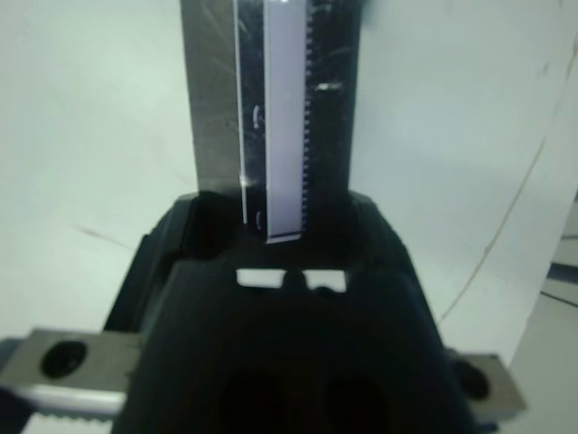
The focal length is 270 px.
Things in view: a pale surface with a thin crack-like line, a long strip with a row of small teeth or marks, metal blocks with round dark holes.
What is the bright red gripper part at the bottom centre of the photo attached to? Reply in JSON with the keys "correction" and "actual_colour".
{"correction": "The part at the bottom centre is not bright red.", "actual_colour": "black"}
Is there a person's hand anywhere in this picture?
No, none is visible.
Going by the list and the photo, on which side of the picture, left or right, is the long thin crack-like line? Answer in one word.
Right
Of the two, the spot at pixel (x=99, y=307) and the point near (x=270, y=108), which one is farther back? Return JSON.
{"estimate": "spot at pixel (x=99, y=307)"}
